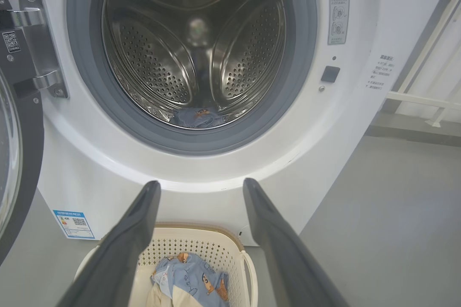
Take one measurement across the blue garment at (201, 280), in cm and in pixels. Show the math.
Real span ≈ 15.2 cm
Edges: (156, 268), (226, 288)
Apparent span = √((226 - 156)² + (288 - 268)²) = 73 px
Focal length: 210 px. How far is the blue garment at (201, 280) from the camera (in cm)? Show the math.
Distance from the camera = focal length × real span / apparent span = 210 × 15.2 / 73 = 43.7 cm
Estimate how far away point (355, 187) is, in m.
0.77
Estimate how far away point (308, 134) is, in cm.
34.6
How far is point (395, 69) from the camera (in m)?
0.28
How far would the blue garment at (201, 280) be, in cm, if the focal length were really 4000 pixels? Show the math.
Distance from the camera = focal length × real span / apparent span = 4000 × 15.2 / 73 = 832.9 cm
